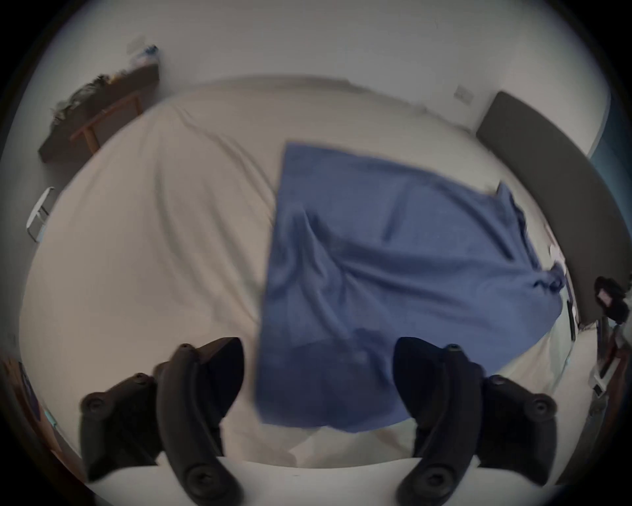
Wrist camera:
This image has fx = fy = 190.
Prompt: How much farther from the viewer is the surface at [346, 335] than the surface at [340, 380]?
1) 40 mm
2) 20 mm
Response: 2

Prompt: How much farther from the viewer is the surface at [422, 165] than the surface at [456, 286]?
1) 148 mm
2) 100 mm
Response: 1

Prompt: How much farther from the viewer is the surface at [405, 307] than the surface at [343, 360]?
1) 58 mm
2) 32 mm
3) 105 mm
Response: 2

Prompt: Find the real distance, not the image one, between the surface at [405, 307] and the surface at [346, 335].
1) 91 mm
2) 65 mm
3) 128 mm
4) 181 mm
Response: 2

Prompt: Judging from the image, how far is the surface at [456, 286] from the surface at [343, 360]?
1) 269 mm
2) 448 mm
3) 161 mm
4) 96 mm
Response: 3

Prompt: Where along the depth axis is the surface at [385, 316], counting from the camera?
1) 87 mm
2) 468 mm
3) 152 mm
4) 267 mm
Response: 3

